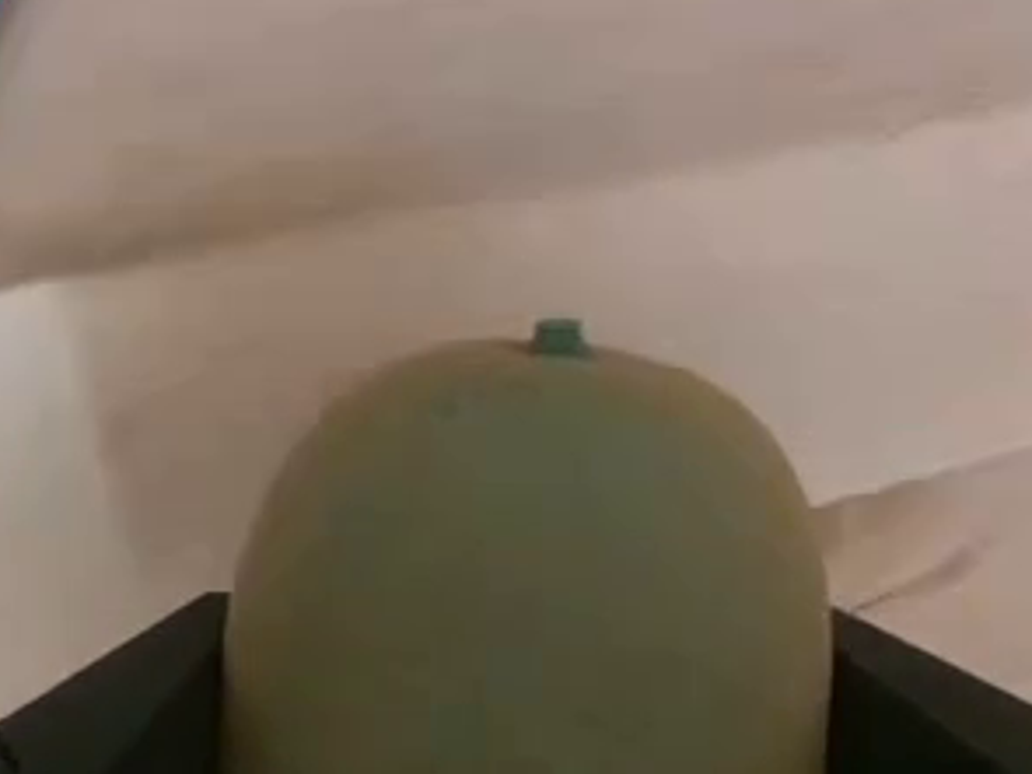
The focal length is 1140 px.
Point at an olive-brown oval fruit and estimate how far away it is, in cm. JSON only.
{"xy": [529, 649], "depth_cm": 7.7}
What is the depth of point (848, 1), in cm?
12.6
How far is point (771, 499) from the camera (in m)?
0.085
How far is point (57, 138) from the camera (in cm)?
11.4
